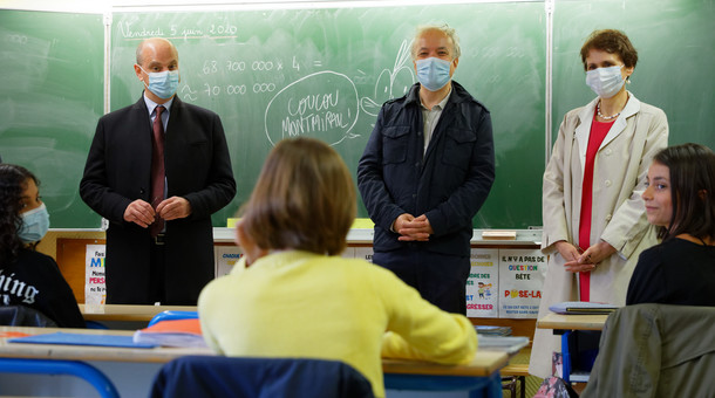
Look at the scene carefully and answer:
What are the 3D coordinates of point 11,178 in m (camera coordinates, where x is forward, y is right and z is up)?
(2.76, -1.15, 0.07)

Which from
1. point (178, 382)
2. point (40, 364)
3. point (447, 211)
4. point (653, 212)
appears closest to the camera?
point (178, 382)

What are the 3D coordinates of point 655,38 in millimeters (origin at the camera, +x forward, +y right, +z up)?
(4590, 1639, 886)

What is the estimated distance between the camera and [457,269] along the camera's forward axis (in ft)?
11.3

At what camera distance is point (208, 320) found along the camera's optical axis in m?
1.70

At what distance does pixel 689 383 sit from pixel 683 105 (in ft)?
8.93

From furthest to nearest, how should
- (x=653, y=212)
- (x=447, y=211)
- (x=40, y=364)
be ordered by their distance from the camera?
1. (x=447, y=211)
2. (x=653, y=212)
3. (x=40, y=364)

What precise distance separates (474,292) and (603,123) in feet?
4.51

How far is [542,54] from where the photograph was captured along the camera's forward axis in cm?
471

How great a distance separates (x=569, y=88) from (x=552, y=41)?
0.28 meters

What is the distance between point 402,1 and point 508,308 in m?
1.89

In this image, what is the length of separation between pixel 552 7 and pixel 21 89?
3.20 metres

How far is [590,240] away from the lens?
3.79 meters

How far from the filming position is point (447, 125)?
358cm

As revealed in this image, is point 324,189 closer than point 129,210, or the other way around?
point 324,189

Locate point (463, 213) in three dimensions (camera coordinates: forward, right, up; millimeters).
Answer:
(3426, 435, -60)

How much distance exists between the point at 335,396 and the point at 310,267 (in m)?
0.31

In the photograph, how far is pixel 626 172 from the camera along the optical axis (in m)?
3.77

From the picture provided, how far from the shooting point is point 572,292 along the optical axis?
12.6 ft

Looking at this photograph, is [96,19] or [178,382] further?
[96,19]

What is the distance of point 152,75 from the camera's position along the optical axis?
381cm

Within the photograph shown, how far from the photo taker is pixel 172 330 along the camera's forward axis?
6.72 ft

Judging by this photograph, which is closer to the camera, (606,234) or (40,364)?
(40,364)
